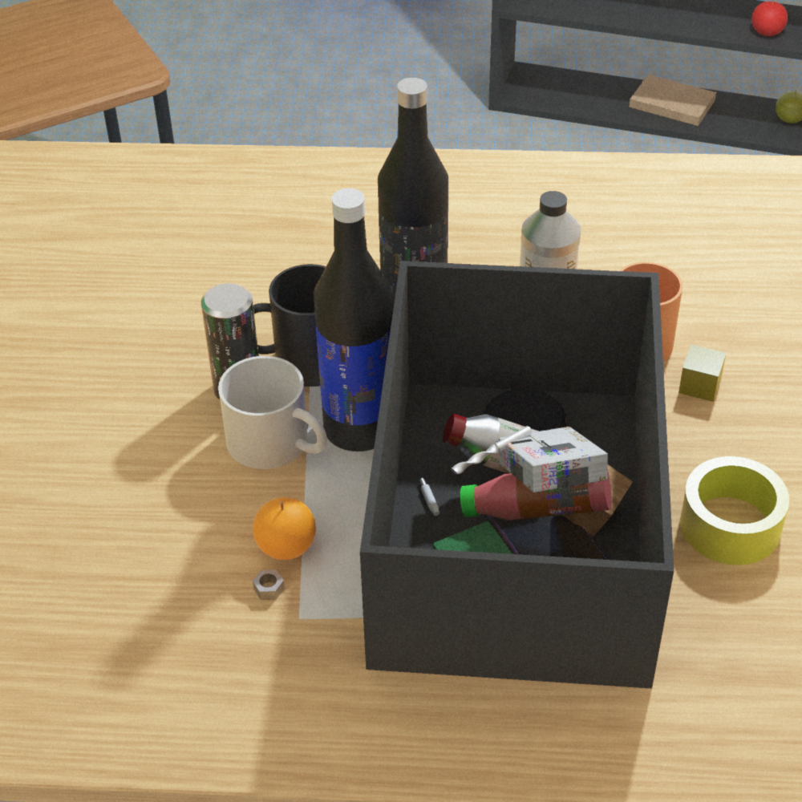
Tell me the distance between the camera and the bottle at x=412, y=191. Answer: Around 5.1 feet.
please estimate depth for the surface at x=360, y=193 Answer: Estimated at 4.5 feet.
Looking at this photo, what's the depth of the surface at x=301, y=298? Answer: Depth: 5.4 feet.
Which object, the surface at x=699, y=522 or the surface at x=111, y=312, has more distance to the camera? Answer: The surface at x=111, y=312, I'd say.
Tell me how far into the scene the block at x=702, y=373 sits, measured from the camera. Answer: I'd say 5.2 feet.
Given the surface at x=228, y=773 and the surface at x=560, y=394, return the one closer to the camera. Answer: I'd say the surface at x=228, y=773.
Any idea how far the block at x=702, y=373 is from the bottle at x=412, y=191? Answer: Close to 1.2 feet.
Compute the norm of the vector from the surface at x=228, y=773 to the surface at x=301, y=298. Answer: 1.8 feet or so.
